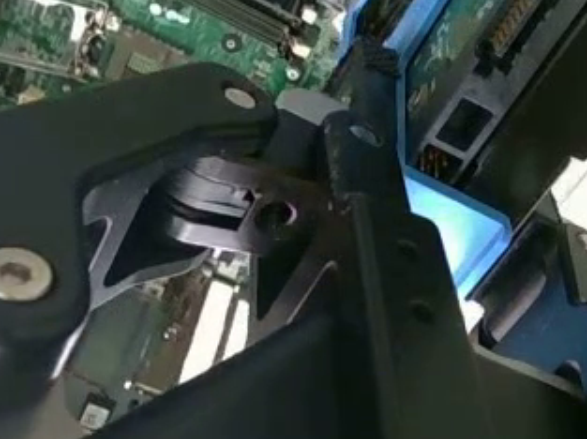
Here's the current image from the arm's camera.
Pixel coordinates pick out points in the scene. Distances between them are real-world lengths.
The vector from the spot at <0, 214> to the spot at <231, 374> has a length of 3 centimetres.
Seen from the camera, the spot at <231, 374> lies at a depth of 8 centimetres.
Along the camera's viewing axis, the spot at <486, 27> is 12 centimetres out.
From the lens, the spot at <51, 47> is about 44 centimetres away.
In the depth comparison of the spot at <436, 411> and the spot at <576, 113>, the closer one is the spot at <436, 411>.
